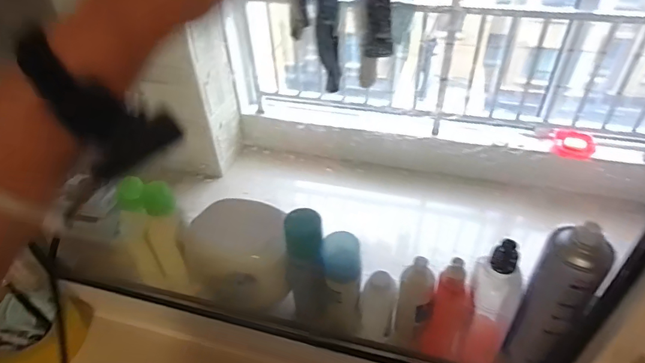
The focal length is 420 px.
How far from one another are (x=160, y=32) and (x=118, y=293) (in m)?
0.58

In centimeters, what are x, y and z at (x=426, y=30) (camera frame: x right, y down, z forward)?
(50.1, -72.6, 207.1)

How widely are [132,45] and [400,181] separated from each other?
107.34 inches

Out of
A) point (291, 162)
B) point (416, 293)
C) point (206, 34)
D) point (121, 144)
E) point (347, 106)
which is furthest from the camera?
point (291, 162)

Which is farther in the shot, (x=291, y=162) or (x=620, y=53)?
(x=291, y=162)

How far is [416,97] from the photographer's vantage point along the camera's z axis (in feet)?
7.40

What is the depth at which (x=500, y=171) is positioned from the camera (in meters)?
2.52

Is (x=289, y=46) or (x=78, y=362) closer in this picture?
(x=78, y=362)

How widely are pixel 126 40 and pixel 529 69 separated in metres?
2.24

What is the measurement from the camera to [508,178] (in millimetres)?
2511

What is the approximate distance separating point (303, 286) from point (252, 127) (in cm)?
210.6

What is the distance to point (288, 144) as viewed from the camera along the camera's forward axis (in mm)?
2783

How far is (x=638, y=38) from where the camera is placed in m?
2.06

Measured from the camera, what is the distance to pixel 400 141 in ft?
8.80

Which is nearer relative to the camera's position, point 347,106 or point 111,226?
point 111,226

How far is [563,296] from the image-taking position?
1.487 ft

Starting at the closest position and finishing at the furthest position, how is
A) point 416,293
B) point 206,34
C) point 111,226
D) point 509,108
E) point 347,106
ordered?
point 416,293, point 111,226, point 206,34, point 509,108, point 347,106

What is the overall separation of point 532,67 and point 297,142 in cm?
140.2

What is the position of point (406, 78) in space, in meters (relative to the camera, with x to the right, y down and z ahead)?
(0.439, -0.537, 2.248)

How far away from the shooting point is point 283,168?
289.6cm

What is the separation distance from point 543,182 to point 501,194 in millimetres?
267

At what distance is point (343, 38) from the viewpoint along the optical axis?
2.23 m

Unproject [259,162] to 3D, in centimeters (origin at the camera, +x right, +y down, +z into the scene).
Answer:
(-41.5, -12.2, 278.8)
